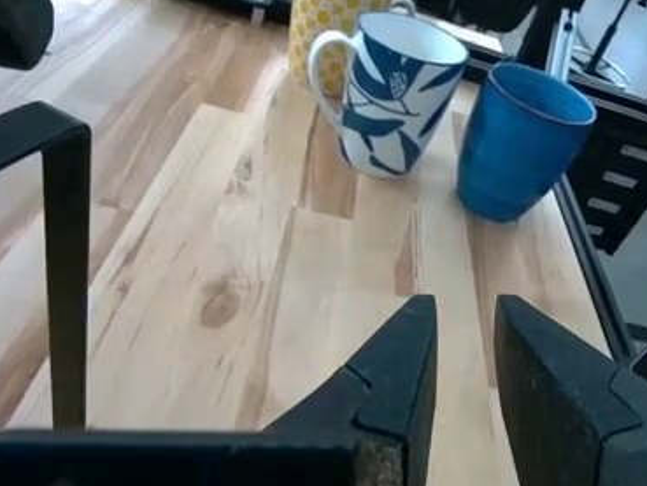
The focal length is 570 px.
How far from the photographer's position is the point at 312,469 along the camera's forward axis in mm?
35

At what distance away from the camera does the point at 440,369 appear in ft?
1.053

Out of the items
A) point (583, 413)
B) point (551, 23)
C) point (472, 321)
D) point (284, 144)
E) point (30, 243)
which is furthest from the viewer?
point (551, 23)

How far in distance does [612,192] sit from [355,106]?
0.460m

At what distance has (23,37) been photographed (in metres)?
0.163

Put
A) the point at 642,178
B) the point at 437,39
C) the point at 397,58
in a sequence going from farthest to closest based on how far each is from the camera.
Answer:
1. the point at 642,178
2. the point at 437,39
3. the point at 397,58

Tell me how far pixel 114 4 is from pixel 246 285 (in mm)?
370

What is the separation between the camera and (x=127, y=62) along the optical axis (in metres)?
0.494

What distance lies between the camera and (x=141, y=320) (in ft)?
1.009

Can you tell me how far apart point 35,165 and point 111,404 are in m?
0.178

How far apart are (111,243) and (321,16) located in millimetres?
263

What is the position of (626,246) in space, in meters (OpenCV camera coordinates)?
(1.189, 0.016, 2.072)

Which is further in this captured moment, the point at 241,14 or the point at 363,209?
the point at 241,14

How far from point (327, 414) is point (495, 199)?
38.8 centimetres

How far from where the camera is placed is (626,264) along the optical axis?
1.984m

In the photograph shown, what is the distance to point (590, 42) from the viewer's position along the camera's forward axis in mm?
3262

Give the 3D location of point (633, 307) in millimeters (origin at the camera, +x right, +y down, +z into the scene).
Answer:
(1061, 226, 1807)

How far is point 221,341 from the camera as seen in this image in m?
0.307

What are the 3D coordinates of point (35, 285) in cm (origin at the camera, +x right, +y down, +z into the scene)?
(-14.1, 2.1, 31.3)

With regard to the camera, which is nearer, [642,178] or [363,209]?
[363,209]

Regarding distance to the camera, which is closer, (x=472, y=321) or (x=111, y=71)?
(x=472, y=321)

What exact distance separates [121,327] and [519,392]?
10.04 inches

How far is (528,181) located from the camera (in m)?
0.404
